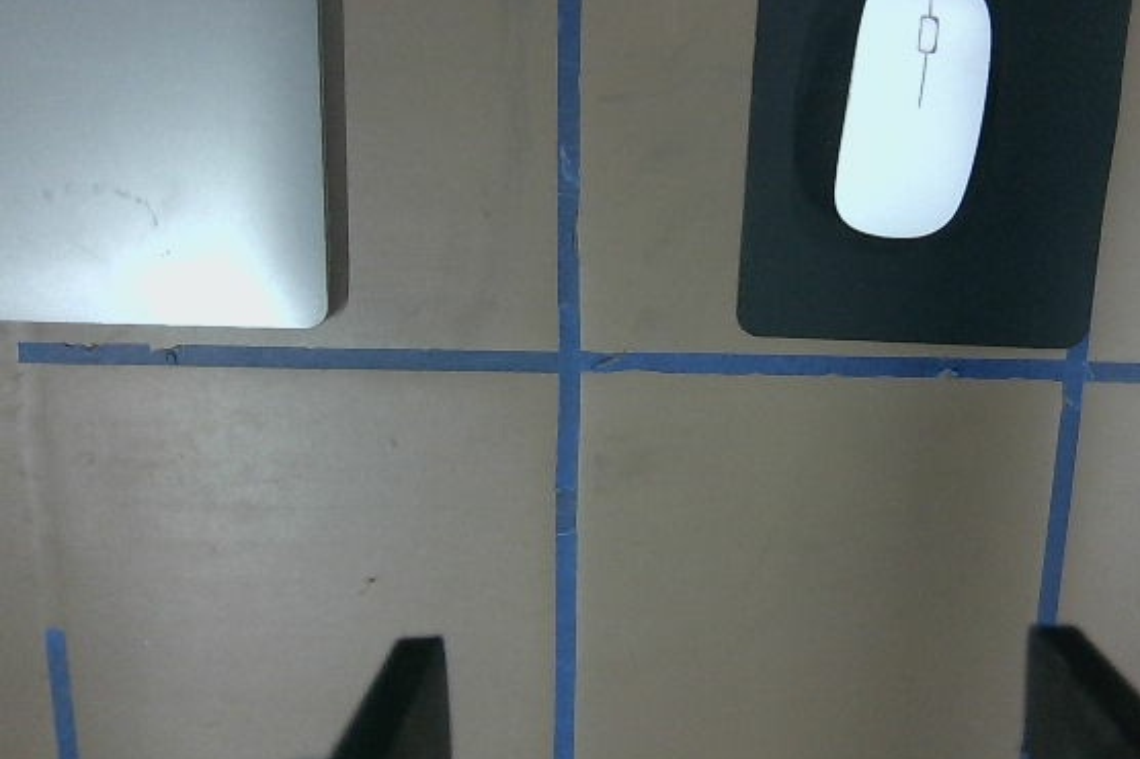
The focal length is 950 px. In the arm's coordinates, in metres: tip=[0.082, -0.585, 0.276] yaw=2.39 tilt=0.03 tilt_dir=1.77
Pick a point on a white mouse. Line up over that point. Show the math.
White mouse: pixel (913, 117)
Where the gripper would land: (672, 354)
Gap right in the picture ≈ 0.103 m
Gap up in the picture ≈ 0.103 m
Picture right, in the arm's axes = (cos(yaw), sin(yaw)) = (cos(2.39), sin(2.39)) = (-0.731, 0.683)
Picture up, in the arm's axes = (-sin(yaw), cos(yaw)) = (-0.683, -0.731)
Move = gap right × picture right + gap up × picture up = 0.103 × (-0.731, 0.683) + 0.103 × (-0.683, -0.731) = (-0.146, -0.005) m
Target = tip + move = (0.082, -0.585) + (-0.146, -0.005) = (-0.064, -0.590) m
Length of the move = √((-0.146)² + (-0.005)²) = 0.146 m
Lined up to begin with (within 0.02 m)? 0.146 ≥ 0.02, so no
